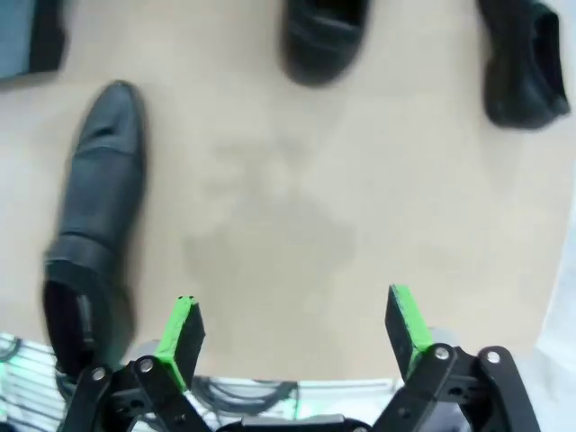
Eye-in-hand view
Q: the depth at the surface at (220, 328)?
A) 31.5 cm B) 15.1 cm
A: A
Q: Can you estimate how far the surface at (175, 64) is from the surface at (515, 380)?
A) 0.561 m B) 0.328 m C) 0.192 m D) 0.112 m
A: B
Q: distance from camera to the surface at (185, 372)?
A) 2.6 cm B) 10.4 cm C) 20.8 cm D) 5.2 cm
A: B
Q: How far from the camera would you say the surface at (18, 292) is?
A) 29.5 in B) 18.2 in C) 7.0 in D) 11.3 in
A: D
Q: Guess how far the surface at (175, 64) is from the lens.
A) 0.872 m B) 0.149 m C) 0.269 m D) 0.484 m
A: C
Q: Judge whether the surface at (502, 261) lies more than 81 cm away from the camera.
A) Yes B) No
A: B
